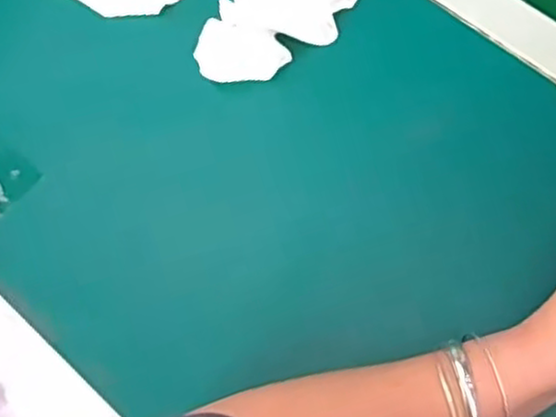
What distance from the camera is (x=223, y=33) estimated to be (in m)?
0.528

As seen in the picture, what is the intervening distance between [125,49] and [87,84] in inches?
1.49

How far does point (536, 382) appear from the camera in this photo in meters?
0.358

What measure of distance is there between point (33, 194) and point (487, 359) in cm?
33.2

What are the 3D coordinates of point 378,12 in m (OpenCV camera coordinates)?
(0.076, -0.148, 0.521)

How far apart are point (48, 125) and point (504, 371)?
0.368 metres

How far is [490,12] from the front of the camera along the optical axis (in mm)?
498

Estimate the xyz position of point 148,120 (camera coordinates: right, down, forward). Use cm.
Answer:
(-8.9, -6.4, 53.4)

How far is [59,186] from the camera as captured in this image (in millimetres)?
530

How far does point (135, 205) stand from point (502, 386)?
279 mm

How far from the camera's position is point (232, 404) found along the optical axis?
1.278ft

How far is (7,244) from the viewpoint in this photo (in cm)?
51.9

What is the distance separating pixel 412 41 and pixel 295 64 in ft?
0.289

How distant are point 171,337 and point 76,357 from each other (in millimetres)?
57

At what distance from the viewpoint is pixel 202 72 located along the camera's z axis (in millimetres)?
530

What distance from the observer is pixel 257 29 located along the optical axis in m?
0.520

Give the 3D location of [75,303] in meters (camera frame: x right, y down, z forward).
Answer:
(-0.125, 0.060, 0.494)

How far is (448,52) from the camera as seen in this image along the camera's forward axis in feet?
1.652
